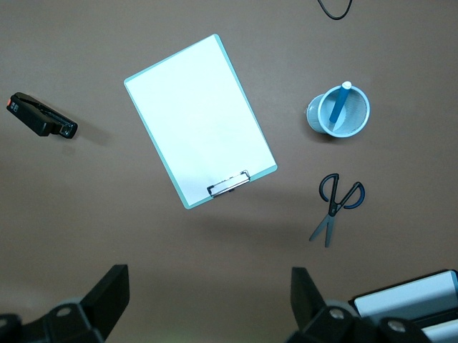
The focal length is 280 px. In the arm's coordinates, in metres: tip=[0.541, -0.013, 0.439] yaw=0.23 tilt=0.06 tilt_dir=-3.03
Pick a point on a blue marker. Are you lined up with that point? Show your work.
Blue marker: at (344, 89)
Going straight down, the gripper lands at: (234, 178)
Error right in the picture ≈ 0.188 m
Error up in the picture ≈ 0.161 m
Picture right, in the arm's axes = (cos(yaw), sin(yaw)) = (cos(0.23), sin(0.23)) = (0.974, 0.228)
Picture up, in the arm's axes = (-sin(yaw), cos(yaw)) = (-0.228, 0.974)
Move = error right · picture right + error up · picture up = 0.188 · (0.974, 0.228) + 0.161 · (-0.228, 0.974) = (0.146, 0.200) m
New position = tip + move = (0.541, -0.013) + (0.146, 0.200) = (0.687, 0.187) m
Distance to move = √(0.146² + 0.200²) = 0.248 m
Lined up (within 0.02 m)? 0.248 ≥ 0.02, so no
